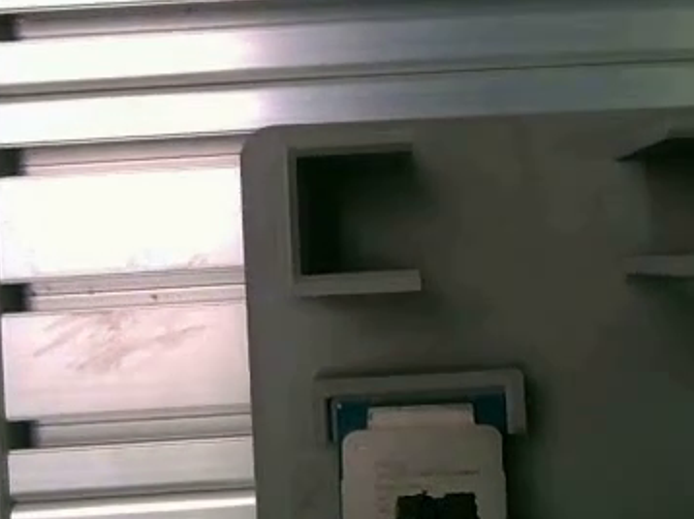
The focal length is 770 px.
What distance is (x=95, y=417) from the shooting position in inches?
9.02

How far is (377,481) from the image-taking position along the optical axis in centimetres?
20.4

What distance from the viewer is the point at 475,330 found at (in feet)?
0.719

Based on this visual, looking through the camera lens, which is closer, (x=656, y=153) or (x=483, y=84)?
(x=656, y=153)

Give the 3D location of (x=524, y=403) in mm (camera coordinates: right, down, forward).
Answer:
(48, 39, 206)

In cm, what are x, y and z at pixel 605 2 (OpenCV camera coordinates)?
(7.8, -7.7, 22.4)

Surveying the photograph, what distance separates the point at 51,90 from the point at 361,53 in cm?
9.2

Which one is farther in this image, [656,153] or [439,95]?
[439,95]

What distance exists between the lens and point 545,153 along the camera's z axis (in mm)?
218

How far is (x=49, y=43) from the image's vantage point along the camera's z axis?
0.229m

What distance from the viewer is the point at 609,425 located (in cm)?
21.8

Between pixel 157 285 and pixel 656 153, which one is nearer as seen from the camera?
pixel 656 153

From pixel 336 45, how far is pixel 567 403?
12.4 centimetres

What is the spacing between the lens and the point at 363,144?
0.182m

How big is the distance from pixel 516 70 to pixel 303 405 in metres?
0.116

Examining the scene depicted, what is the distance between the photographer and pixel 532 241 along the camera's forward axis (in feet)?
0.716

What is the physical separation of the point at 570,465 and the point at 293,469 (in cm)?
7.9

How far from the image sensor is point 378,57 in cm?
22.6

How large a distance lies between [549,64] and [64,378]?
170mm

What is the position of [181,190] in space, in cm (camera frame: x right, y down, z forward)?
(-4.8, -2.0, 22.8)

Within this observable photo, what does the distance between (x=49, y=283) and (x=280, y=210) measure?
8.9 cm
